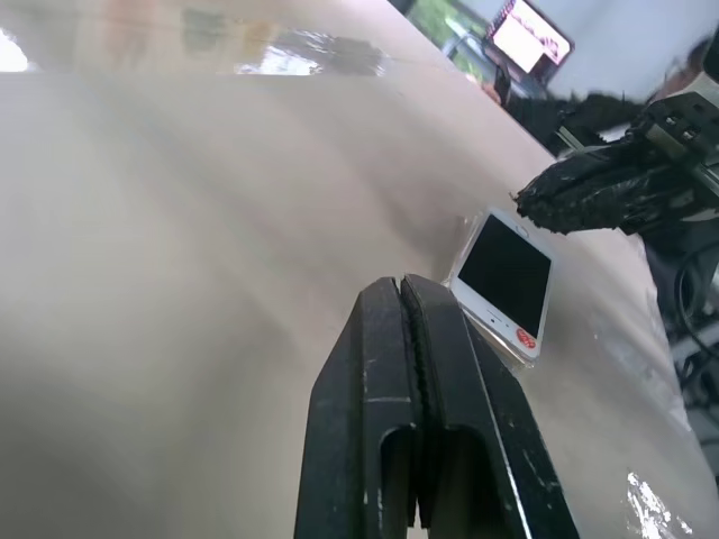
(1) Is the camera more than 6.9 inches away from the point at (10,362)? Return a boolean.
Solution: False
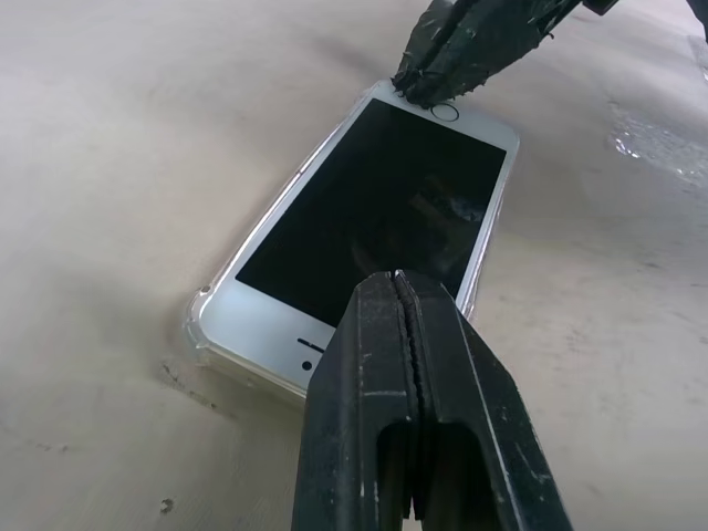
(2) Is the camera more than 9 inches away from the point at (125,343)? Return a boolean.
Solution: False
